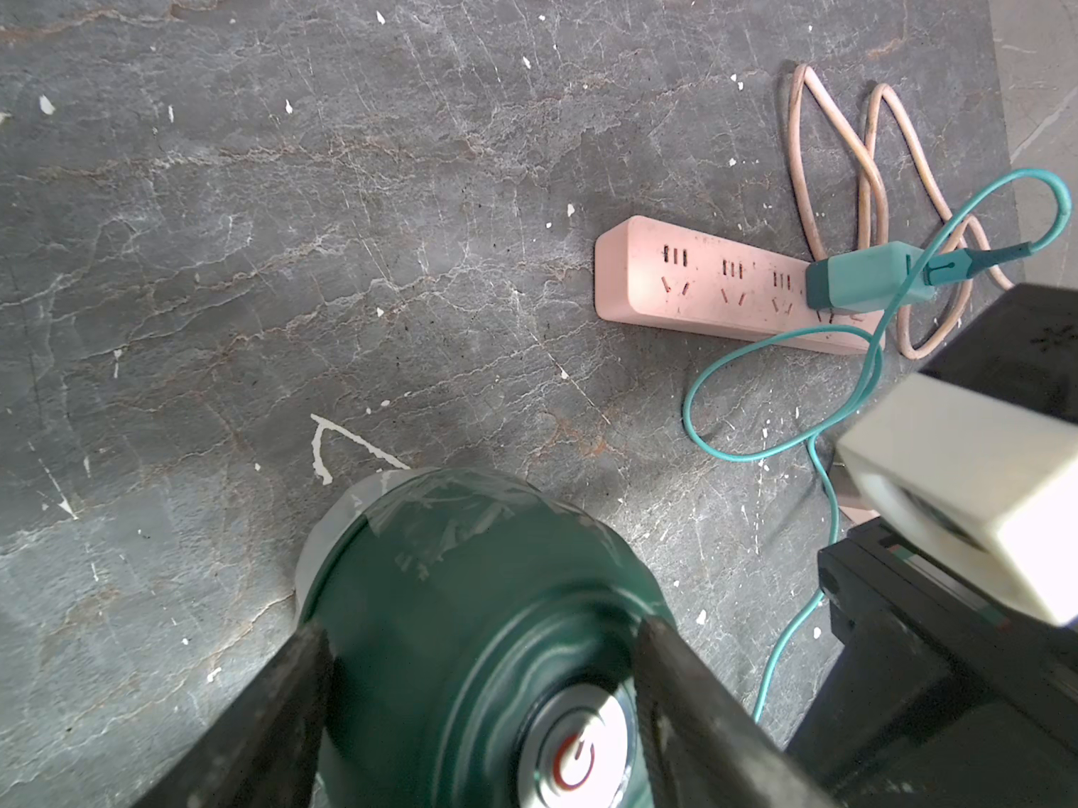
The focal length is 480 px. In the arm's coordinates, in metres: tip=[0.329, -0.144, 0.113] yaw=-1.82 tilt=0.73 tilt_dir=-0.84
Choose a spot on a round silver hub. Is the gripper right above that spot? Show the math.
Round silver hub: pixel (574, 752)
Going straight down, the gripper lands at: (479, 652)
Gap right in the image ~ 0.011 m
Gap up in the image ~ -0.013 m
Image right, in the arm's axes = (cos(yaw), sin(yaw)) = (cos(-1.82), sin(-1.82)) = (-0.247, -0.969)
Image up, in the arm's axes = (-sin(yaw), cos(yaw)) = (0.969, -0.247)
Move = gap right * image right + gap up * image up = 0.011 * (-0.247, -0.969) + (-0.013) * (0.969, -0.247) = (-0.015, -0.007) m
Target = tip + move = (0.329, -0.144) + (-0.015, -0.007) = (0.314, -0.151) m
Length of the move = sqrt((-0.015)**2 + (-0.007)**2) = 0.017 m
Lined up (within 0.02 m)? 0.017 < 0.02, so yes
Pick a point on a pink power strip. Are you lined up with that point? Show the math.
Pink power strip: pixel (682, 279)
Going straight down, the gripper lands at: (479, 652)
Gap right in the image ~ 0.144 m
Gap up in the image ~ 0.114 m
Image right, in the arm's axes = (cos(yaw), sin(yaw)) = (cos(-1.82), sin(-1.82)) = (-0.247, -0.969)
Image up, in the arm's axes = (-sin(yaw), cos(yaw)) = (0.969, -0.247)
Move = gap right * image right + gap up * image up = 0.144 * (-0.247, -0.969) + 0.114 * (0.969, -0.247) = (0.075, -0.168) m
Target = tip + move = (0.329, -0.144) + (0.075, -0.168) = (0.404, -0.312) m
Length of the move = sqrt(0.075**2 + (-0.168)**2) = 0.184 m
Lined up (within 0.02 m)? 0.184 >= 0.02, so no
